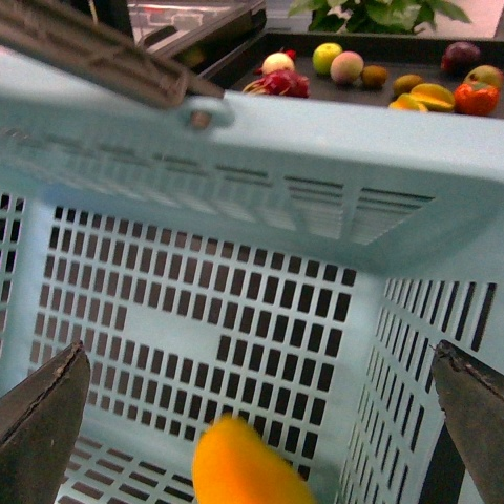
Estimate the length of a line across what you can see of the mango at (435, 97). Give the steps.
True span ≈ 10.1 cm
Endpoints: (414, 87), (452, 106)
Span in the image = √((452 - 414)² + (106 - 87)²) = 42 px
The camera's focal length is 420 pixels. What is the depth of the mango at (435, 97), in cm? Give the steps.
Depth = focal length × true span / span in the image = 420 × 10.1 / 42 = 101.0 cm
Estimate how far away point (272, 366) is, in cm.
34.4
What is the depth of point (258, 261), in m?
0.34
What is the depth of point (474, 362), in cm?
8.8
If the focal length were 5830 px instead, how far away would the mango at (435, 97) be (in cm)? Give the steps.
Depth = focal length × true span / span in the image = 5830 × 10.1 / 42 = 1402.0 cm
